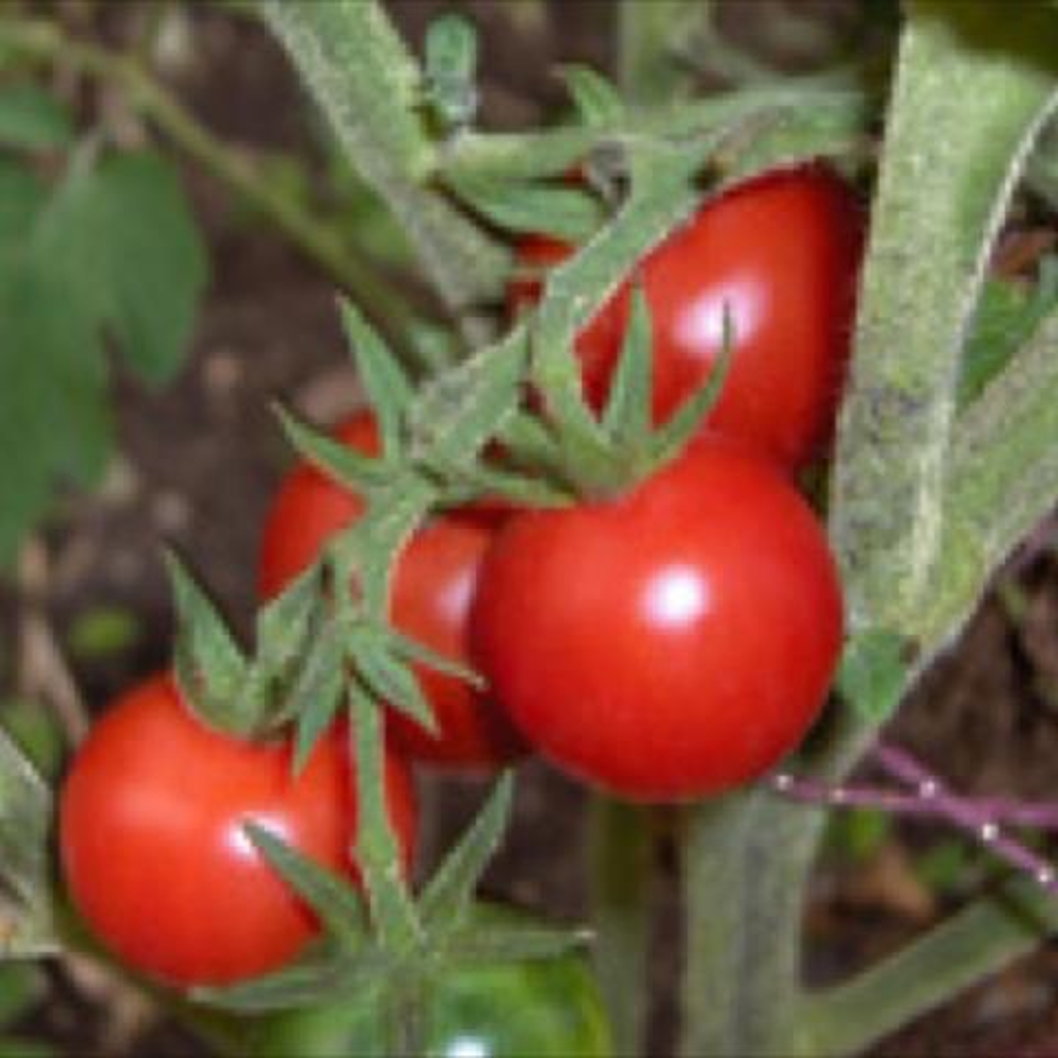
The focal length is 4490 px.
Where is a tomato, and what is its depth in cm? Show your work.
Pixel: (666, 627)
Endpoints: (499, 693), (829, 560)
Size in pixels = √((829 − 499)² + (693 − 560)²) = 356 px
Actual size ≈ 2.9 cm
Distance from the camera = focal length × actual size ÷ size in pixels = 4490 × 2.9 ÷ 356 = 36.6 cm
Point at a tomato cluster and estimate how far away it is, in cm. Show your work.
Pixel: (536, 609)
Endpoints: (113, 946), (854, 285)
Size in pixels = √((854 − 113)² + (946 − 285)²) = 993 px
Actual size ≈ 8.3 cm
Distance from the camera = focal length × actual size ÷ size in pixels = 4490 × 8.3 ÷ 993 = 37.5 cm
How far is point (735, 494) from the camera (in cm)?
36.2
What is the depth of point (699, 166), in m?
0.371
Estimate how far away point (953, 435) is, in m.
0.386
